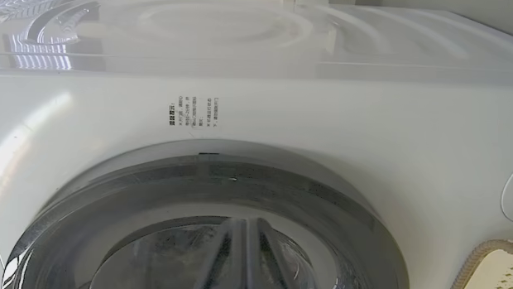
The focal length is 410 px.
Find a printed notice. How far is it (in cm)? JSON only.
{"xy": [190, 109], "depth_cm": 36.1}
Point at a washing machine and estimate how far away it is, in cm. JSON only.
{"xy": [73, 124], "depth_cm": 36.5}
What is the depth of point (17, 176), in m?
0.391
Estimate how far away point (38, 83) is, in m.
0.346
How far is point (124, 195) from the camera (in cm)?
36.2
